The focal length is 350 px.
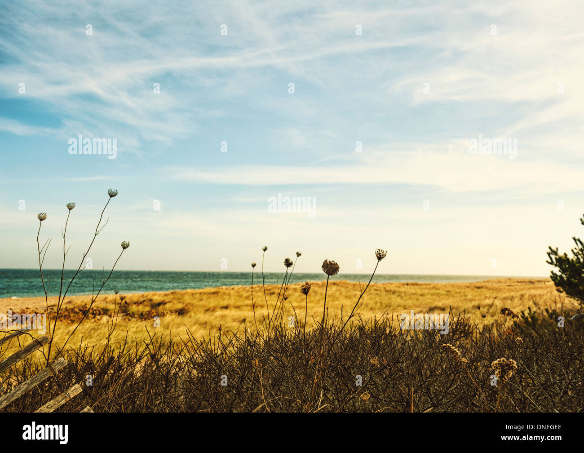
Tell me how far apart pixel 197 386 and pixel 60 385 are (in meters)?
1.27

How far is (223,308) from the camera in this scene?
1848 cm

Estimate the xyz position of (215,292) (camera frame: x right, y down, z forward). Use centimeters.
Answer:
(-539, 469, 2481)

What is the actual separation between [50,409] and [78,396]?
1.09 metres

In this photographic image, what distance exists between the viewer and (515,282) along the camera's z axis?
5831cm

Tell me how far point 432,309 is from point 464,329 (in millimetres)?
13152

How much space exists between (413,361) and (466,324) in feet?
8.88

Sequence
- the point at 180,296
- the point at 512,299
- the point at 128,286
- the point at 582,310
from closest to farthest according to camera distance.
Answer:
the point at 582,310 → the point at 512,299 → the point at 180,296 → the point at 128,286

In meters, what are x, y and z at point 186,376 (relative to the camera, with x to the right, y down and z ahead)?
(-1.15, 1.63, 3.81)

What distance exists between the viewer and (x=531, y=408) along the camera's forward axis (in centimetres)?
316

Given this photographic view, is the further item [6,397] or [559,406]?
[559,406]

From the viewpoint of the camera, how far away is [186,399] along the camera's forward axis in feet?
11.3

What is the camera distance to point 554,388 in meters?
3.43

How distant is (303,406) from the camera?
297 centimetres

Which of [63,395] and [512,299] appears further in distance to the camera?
[512,299]

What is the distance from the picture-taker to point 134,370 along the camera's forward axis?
12.6ft

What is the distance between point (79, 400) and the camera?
128 inches

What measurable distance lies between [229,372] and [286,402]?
2.50 ft

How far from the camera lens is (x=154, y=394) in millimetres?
3445

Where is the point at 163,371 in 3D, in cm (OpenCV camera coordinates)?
(-134, 152, 367)

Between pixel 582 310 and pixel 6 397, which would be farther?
pixel 582 310

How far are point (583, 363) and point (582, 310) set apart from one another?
4799 mm

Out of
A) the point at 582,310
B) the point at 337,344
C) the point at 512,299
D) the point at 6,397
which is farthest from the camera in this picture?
the point at 512,299
